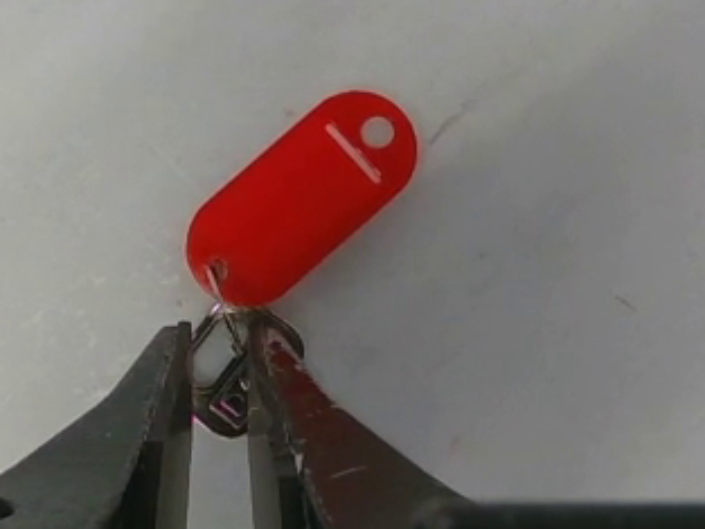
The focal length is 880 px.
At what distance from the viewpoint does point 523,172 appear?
0.553ft

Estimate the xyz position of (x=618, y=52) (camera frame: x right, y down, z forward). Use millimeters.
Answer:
(49, -39, 171)

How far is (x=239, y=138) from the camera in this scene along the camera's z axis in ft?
0.542

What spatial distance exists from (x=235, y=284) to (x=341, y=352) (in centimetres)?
2.4

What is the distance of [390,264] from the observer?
0.166 metres

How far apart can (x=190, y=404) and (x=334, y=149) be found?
5.2cm

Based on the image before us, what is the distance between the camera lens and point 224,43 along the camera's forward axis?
16.6 cm

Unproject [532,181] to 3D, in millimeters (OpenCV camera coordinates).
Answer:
(33, -15, 169)

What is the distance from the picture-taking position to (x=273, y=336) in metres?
0.143

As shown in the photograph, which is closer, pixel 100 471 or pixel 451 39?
pixel 100 471

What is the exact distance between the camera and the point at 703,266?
6.69 inches

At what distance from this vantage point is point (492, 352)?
16.7 centimetres

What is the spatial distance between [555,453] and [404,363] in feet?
0.103

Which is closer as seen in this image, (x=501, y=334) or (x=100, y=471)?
(x=100, y=471)

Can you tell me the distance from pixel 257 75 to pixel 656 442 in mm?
99

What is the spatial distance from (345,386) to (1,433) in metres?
0.066

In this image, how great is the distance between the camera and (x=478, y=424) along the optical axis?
6.55 inches

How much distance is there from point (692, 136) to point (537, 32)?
34mm

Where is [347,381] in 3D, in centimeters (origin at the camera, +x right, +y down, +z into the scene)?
(-0.1, 2.2, 16.5)

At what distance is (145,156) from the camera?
0.537 feet
